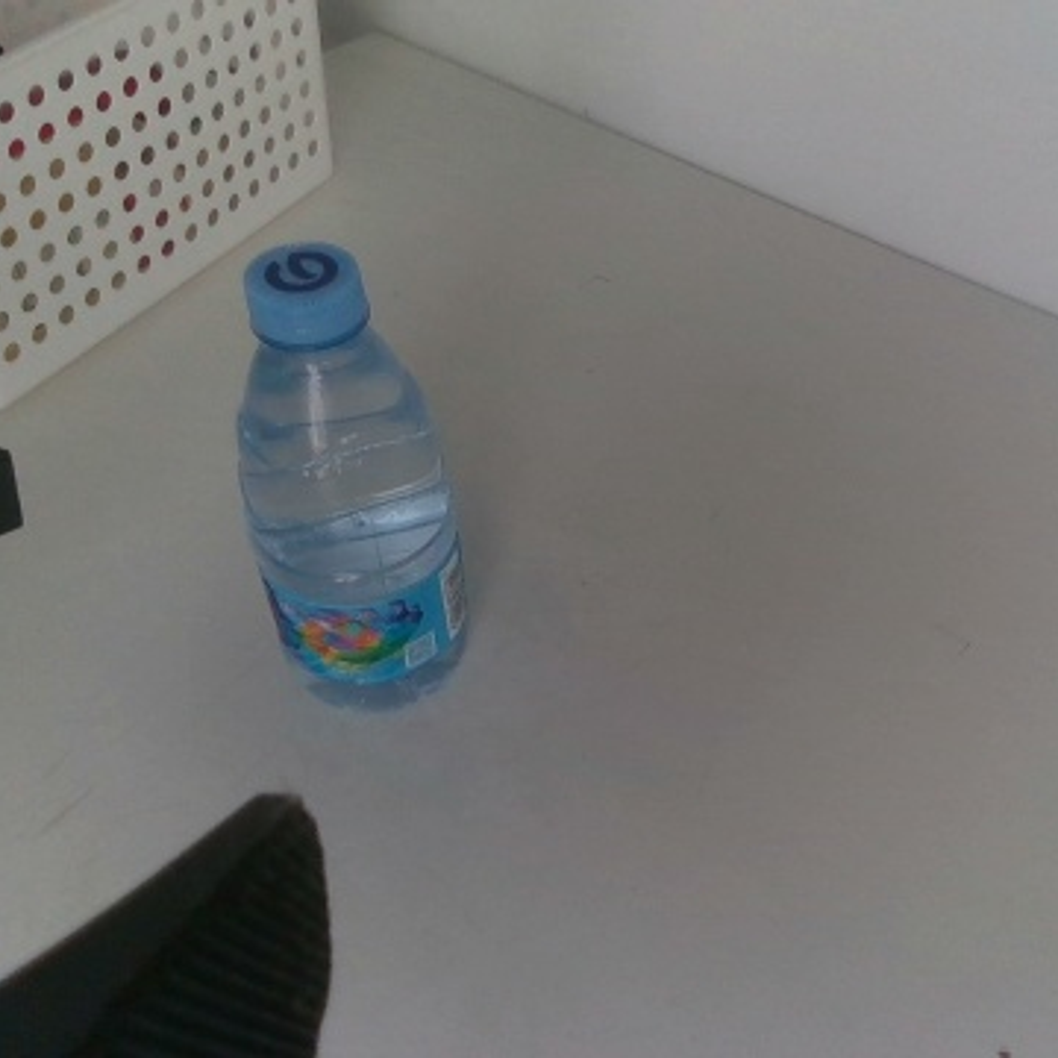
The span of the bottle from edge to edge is 0.06 meters.
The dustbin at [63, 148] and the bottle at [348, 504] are 0.26 meters apart.
